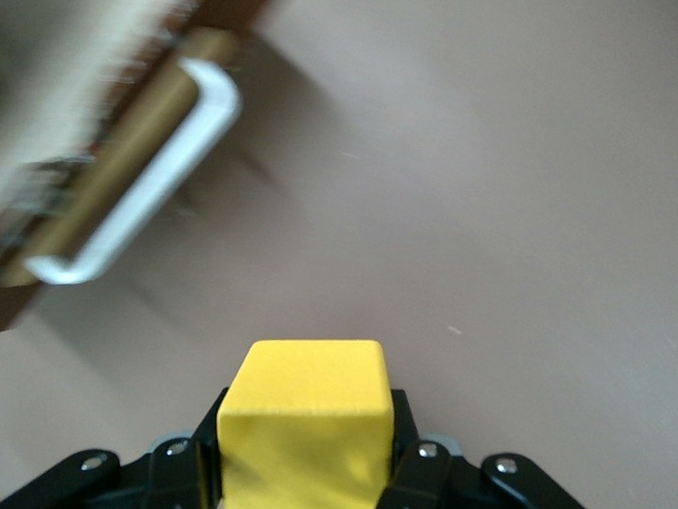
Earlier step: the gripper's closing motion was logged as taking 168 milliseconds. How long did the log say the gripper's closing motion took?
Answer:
168 milliseconds
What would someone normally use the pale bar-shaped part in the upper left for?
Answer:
It looks like a handle, normally used for gripping and pulling something.
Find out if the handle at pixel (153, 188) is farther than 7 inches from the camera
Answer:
Yes
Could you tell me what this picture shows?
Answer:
A black gripper holds a yellow block above a plain greyish-beige surface, with a blurry brown wooden object with a pale handle at the upper left.
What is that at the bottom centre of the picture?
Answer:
It is a yellow block held in a black gripper.
